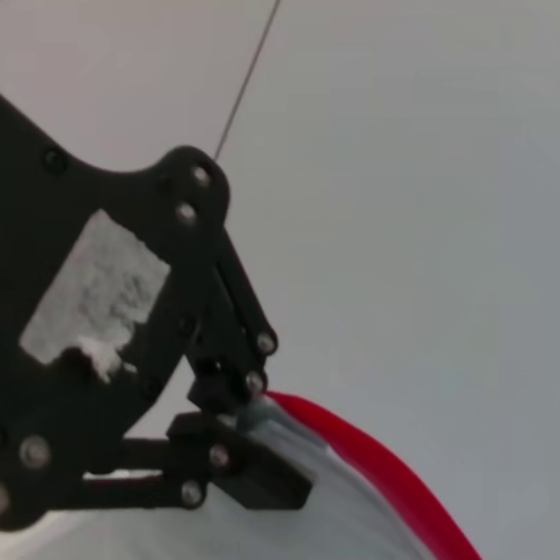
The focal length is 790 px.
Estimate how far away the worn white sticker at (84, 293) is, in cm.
11.6
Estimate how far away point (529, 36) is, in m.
0.368
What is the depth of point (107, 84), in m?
0.492
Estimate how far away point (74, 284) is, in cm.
11.4
